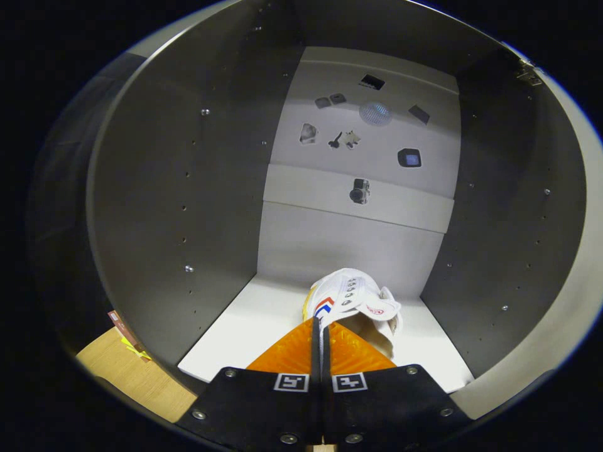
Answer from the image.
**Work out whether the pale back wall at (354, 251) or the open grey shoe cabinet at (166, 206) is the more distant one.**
Probably the pale back wall.

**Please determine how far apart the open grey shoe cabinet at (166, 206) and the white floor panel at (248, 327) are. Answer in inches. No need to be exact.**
About 8 in apart.

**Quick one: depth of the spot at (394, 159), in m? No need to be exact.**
Depth: 0.32 m.

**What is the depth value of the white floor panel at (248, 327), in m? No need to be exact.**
Depth: 0.23 m.

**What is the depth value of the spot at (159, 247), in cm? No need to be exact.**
Its depth is about 14 cm.

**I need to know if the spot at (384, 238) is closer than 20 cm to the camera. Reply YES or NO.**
NO

